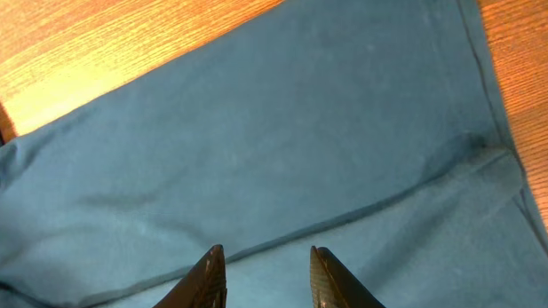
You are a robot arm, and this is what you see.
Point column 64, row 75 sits 293mm from the camera.
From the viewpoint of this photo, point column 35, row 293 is 328mm away.
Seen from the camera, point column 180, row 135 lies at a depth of 269mm.
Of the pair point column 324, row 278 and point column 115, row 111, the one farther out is point column 115, row 111.
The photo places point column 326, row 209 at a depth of 243mm.
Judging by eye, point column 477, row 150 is 212mm from the camera.
